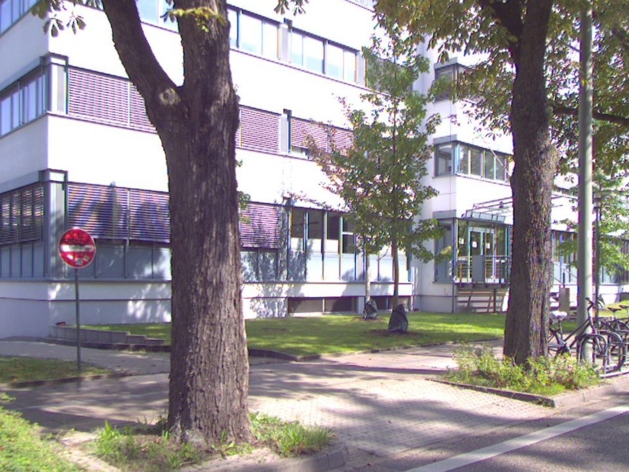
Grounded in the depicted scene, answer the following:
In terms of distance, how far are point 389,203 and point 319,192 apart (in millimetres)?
8488

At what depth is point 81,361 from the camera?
1196 centimetres

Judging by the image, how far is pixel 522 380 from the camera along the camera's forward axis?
30.9 ft

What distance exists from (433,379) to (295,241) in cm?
1388

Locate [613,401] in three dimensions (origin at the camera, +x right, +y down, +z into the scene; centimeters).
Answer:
(388, 207, 856)

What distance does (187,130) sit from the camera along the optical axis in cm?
565

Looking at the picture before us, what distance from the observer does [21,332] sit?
1811 centimetres

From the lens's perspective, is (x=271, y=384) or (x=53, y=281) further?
(x=53, y=281)

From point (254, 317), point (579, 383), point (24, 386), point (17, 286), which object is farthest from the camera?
point (254, 317)

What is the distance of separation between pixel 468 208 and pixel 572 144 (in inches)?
454

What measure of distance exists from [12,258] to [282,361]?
11328 millimetres

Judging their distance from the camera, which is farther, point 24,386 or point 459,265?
point 459,265

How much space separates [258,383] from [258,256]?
12.8 m

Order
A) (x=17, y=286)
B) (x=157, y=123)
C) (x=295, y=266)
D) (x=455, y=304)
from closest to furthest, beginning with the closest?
(x=157, y=123) < (x=17, y=286) < (x=295, y=266) < (x=455, y=304)

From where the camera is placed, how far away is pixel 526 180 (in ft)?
32.7

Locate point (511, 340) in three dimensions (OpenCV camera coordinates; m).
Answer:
(3.03, 1.55, 10.08)

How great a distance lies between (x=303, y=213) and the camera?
76.9 ft

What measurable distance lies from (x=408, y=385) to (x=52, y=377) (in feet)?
16.7

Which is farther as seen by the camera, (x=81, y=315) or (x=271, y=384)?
(x=81, y=315)

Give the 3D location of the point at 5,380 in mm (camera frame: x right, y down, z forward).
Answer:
(-4199, 1891, 8463)

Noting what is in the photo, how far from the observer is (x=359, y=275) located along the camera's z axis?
1001 inches

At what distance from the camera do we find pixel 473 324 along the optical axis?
1975 centimetres

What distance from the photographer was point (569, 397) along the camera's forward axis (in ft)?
28.3
